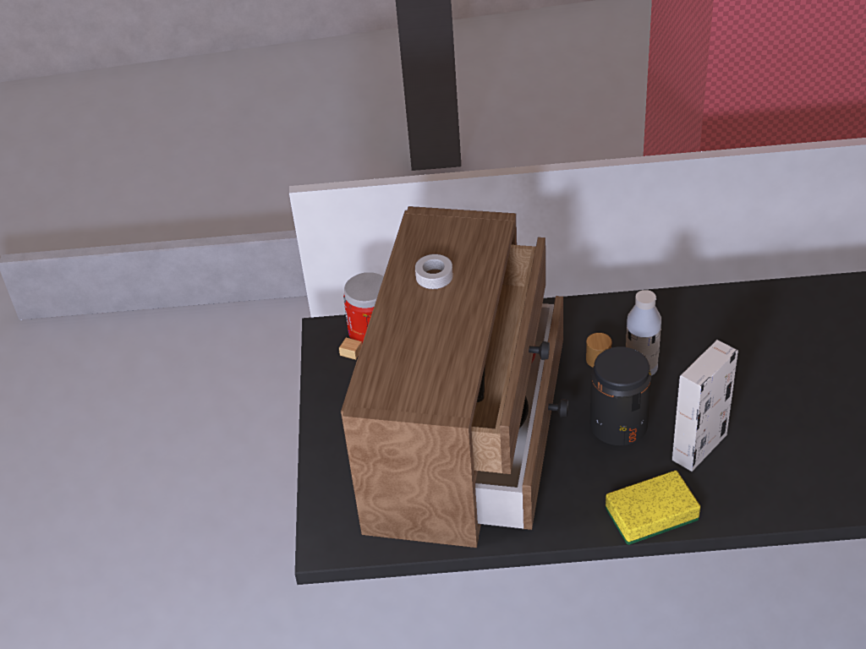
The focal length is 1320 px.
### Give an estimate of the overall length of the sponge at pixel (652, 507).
0.12 meters end to end.

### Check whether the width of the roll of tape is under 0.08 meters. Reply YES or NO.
YES

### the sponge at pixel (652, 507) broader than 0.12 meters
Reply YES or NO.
NO

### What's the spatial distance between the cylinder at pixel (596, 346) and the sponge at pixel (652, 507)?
approx 0.32 meters

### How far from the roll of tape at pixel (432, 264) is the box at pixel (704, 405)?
roughly 0.43 meters

